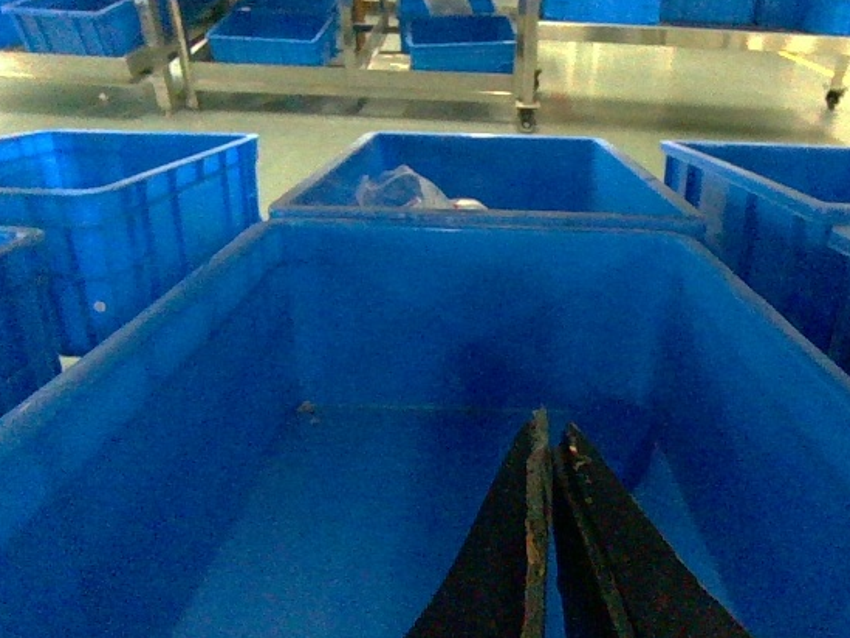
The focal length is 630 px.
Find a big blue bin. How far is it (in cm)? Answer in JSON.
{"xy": [592, 175], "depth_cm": 90.2}
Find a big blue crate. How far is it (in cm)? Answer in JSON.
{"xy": [133, 208], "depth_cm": 58.6}
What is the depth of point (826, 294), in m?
0.496
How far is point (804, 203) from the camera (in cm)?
51.4
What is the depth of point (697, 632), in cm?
6.2
